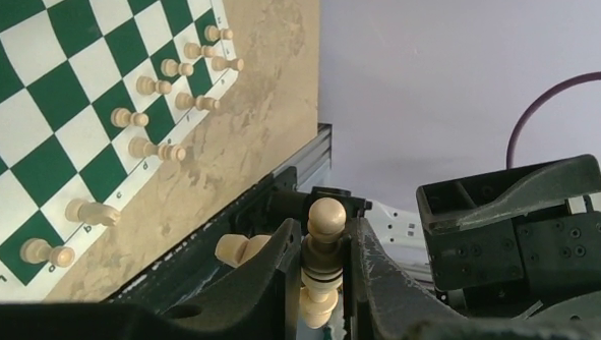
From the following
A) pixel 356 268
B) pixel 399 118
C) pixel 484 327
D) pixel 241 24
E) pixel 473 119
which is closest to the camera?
pixel 484 327

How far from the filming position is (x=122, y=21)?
0.36m

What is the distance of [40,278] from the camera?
332 mm

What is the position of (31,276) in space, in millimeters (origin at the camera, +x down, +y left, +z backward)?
(72, 183, -325)

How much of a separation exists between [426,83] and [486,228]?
1.962 feet

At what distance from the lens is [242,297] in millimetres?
83

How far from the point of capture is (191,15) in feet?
1.45

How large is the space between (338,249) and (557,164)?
0.509 feet

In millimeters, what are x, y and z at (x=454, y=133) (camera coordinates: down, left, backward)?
(-68, -292, -799)

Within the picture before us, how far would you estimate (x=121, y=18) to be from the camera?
36.0 centimetres

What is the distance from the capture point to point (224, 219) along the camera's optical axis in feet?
1.83

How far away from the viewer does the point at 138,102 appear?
1.290 ft

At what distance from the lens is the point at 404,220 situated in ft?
1.95

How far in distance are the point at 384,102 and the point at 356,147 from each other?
0.11 meters

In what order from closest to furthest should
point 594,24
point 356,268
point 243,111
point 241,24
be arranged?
point 356,268 < point 241,24 < point 243,111 < point 594,24

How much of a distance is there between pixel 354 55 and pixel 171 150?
1.750ft

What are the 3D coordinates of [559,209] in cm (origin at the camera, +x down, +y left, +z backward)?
(2.3, -14.7, -23.3)

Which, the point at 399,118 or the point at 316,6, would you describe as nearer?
the point at 316,6

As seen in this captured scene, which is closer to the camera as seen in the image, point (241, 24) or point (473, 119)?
point (241, 24)

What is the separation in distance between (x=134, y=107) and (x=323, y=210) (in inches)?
11.98

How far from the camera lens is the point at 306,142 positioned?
0.80 meters

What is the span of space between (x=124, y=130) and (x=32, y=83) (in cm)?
8.9

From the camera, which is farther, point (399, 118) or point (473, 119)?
point (399, 118)
